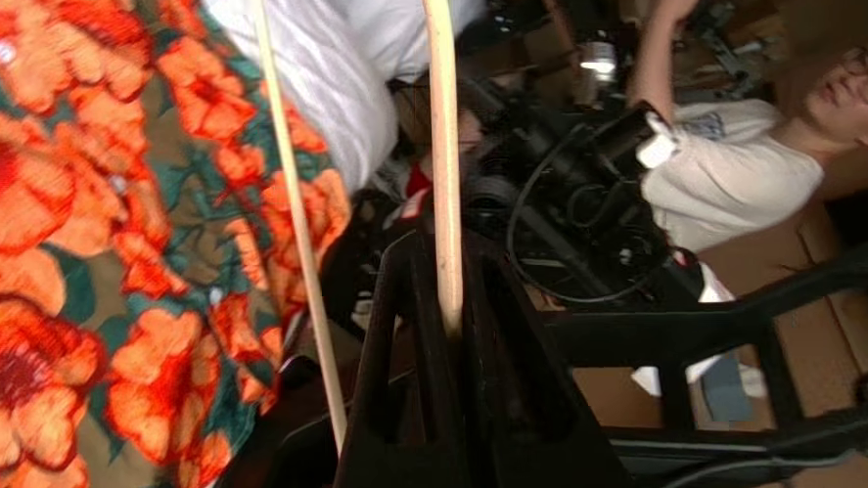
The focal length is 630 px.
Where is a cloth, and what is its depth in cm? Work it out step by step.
Position in the image: (734, 181)
Edges: (705, 104), (750, 231)
Apparent size = √((750 − 705)² + (231 − 104)²) = 135 px
Actual size ≈ 31.1 cm
Depth = focal length × actual size / apparent size = 630 × 31.1 / 135 = 145.1 cm
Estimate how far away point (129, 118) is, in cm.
47.4
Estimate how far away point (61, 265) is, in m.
0.39
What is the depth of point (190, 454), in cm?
45.3
